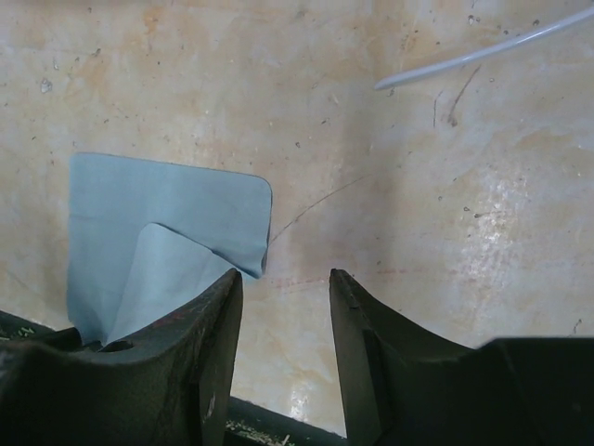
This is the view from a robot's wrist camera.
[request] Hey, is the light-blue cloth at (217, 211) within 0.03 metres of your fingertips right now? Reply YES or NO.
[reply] NO
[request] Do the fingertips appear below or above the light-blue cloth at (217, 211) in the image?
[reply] below
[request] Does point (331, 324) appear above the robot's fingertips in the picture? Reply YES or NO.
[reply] NO
